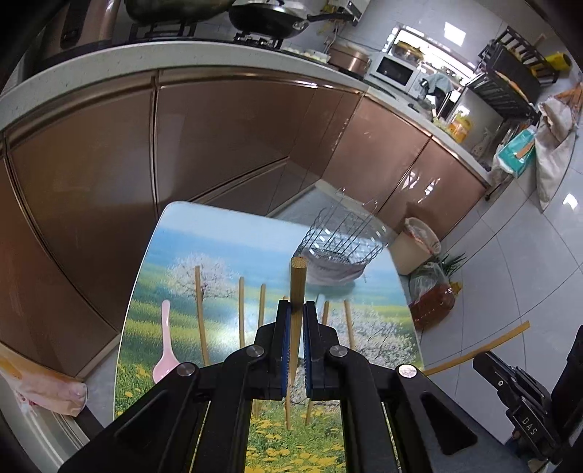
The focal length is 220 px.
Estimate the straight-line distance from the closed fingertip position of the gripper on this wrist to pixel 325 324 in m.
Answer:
0.291

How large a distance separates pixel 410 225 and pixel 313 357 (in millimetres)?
1315

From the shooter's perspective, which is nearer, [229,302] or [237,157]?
[229,302]

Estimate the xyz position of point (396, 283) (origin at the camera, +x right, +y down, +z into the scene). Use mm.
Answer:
(261, 92, 537)

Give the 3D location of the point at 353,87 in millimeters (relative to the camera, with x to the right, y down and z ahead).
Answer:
(269, -747, 828)

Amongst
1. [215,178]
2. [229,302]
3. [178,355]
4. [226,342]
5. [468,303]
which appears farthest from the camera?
[468,303]

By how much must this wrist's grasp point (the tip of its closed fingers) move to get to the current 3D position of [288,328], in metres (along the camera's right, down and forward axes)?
(-0.003, 0.003, -0.030)

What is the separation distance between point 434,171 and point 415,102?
0.679m

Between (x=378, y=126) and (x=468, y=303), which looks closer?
(x=468, y=303)

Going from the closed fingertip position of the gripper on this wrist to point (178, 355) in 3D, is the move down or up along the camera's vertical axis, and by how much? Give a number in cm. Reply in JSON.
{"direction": "down", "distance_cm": 12.6}

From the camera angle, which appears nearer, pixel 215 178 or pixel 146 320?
pixel 146 320

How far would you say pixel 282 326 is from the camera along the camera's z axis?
96 mm

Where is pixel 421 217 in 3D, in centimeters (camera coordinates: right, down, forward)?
(78.0, -19.1, 123.0)

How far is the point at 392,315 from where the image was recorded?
18.34 inches

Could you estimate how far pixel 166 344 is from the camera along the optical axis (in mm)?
268

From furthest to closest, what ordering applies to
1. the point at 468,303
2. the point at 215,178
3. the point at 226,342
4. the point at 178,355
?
the point at 468,303 → the point at 215,178 → the point at 226,342 → the point at 178,355

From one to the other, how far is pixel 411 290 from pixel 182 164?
1.271m

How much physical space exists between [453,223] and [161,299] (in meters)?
1.454

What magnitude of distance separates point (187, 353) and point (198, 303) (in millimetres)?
86

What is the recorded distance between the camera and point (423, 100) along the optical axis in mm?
1151

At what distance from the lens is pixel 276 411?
0.893 feet

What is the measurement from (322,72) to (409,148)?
73.9cm

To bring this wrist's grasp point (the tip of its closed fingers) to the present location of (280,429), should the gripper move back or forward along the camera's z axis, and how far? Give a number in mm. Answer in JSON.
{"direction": "forward", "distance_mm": 123}

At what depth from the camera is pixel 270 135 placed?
62.9 cm

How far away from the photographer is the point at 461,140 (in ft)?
3.775

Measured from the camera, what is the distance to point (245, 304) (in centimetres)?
37.1

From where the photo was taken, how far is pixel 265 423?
0.254 m
